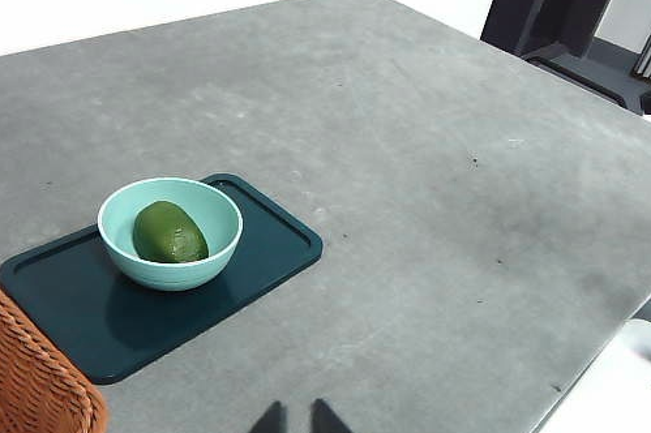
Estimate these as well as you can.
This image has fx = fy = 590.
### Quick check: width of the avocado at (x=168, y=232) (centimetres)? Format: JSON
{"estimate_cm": 5.8}

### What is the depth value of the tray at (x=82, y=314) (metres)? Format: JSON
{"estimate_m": 0.495}

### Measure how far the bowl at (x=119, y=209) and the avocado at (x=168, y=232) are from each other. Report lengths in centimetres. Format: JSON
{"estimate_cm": 5.6}

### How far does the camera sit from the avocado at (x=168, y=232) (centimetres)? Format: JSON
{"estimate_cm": 51.5}

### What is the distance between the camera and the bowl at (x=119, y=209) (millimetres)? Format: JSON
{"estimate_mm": 532}

